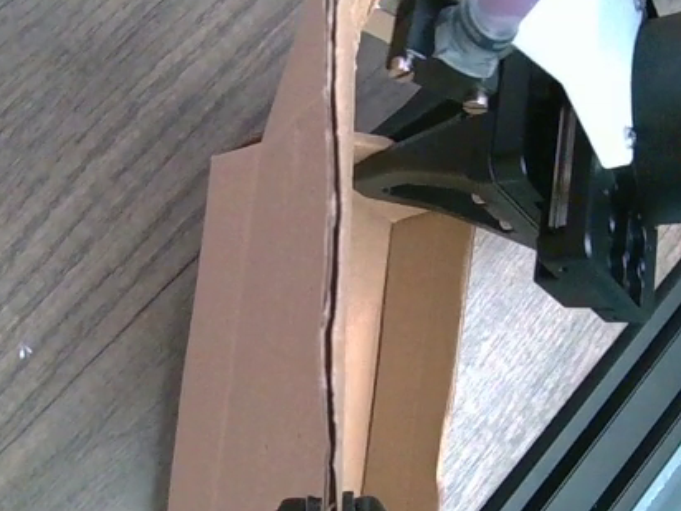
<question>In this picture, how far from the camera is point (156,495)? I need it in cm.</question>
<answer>26.5</answer>
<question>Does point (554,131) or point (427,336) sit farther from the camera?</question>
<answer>point (427,336)</answer>
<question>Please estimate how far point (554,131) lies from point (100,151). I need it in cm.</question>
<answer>18.2</answer>
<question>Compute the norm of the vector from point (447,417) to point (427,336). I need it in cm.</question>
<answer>3.3</answer>
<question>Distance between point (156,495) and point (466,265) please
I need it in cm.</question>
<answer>16.0</answer>
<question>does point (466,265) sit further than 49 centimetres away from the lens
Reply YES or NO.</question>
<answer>NO</answer>
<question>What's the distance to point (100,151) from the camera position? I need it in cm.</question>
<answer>26.9</answer>
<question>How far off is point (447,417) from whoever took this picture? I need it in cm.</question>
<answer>25.5</answer>
